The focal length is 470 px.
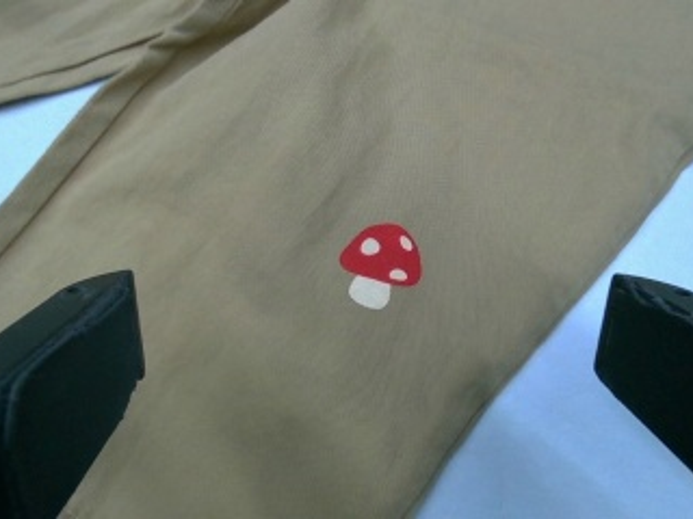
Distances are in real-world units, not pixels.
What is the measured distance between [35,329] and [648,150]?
0.602ft

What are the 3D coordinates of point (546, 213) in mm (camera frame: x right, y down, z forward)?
(63, -15, 151)

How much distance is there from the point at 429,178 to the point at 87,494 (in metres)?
0.132

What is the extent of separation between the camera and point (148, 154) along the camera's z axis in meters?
0.160

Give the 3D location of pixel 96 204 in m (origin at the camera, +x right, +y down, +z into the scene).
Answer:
(-0.082, -0.018, 0.150)

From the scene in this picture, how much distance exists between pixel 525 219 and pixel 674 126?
2.80 inches

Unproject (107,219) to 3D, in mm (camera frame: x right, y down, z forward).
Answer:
(-77, -13, 147)

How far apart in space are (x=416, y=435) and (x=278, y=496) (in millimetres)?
37

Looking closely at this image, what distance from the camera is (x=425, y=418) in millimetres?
122

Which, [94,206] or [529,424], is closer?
[529,424]

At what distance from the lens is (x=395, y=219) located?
0.149m

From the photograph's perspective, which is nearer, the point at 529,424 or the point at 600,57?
the point at 529,424

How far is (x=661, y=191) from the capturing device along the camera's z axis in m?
0.156

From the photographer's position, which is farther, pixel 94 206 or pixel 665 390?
pixel 94 206

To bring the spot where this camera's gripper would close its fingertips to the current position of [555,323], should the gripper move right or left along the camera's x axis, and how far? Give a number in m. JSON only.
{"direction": "right", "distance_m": 0.054}

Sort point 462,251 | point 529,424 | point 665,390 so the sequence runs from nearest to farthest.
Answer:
point 665,390
point 529,424
point 462,251

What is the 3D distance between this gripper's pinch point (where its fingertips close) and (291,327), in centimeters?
3.1

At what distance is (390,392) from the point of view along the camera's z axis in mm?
125

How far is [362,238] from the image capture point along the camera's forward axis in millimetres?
145

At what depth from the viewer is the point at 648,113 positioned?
0.171 meters

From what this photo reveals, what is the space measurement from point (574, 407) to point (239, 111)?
0.142m

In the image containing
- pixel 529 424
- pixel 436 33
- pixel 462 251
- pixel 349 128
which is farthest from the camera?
pixel 436 33

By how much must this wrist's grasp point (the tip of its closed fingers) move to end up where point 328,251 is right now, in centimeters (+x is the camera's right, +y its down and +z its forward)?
(-1.0, -0.9, 3.1)

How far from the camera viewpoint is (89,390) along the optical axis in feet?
0.224

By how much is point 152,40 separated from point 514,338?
174mm

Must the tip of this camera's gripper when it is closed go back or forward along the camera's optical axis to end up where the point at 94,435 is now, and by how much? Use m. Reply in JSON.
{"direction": "back", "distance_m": 0.043}

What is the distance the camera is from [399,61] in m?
0.183
